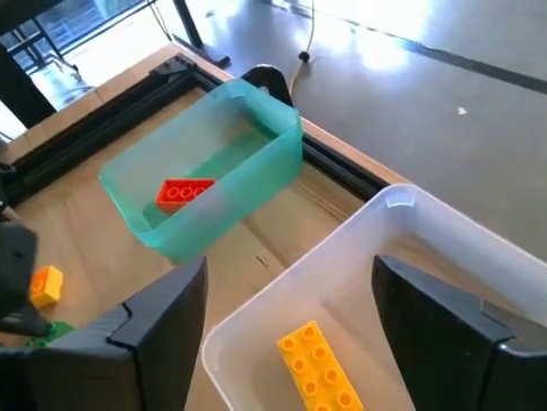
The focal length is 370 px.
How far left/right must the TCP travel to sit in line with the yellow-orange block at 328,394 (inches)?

Right 1.3 in.

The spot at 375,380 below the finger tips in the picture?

Yes.

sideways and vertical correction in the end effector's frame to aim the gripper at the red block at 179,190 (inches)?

Left 3.9 in; down 2.8 in.

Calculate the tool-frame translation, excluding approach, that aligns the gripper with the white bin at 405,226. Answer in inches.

Right 4.1 in; down 2.5 in.

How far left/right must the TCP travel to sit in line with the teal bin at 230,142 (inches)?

Left 1.8 in.

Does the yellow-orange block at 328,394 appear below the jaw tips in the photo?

Yes.

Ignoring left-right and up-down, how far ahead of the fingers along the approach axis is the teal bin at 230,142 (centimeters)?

Approx. 35.3 cm.

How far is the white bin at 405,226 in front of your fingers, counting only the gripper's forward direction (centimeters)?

Approx. 17.3 cm.

